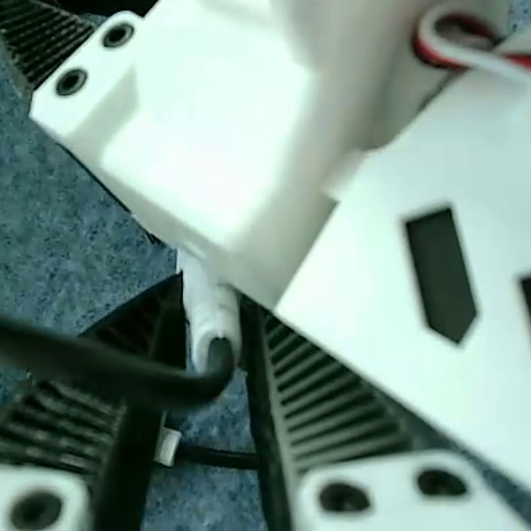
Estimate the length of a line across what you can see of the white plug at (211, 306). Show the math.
Actual span ≈ 1.1 cm
Endpoints: (185, 310), (238, 303)
Span in the image = √((238 − 185)² + (310 − 303)²) = 53 px
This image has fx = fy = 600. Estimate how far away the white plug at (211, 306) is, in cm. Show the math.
Distance = focal length × actual span / span in the image = 600 × 1.1 / 53 = 12.5 cm
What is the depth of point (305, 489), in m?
0.076
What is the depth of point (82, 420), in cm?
9.1
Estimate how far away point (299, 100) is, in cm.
9.5
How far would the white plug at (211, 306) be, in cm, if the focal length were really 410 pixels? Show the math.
Distance = focal length × actual span / span in the image = 410 × 1.1 / 53 = 8.5 cm
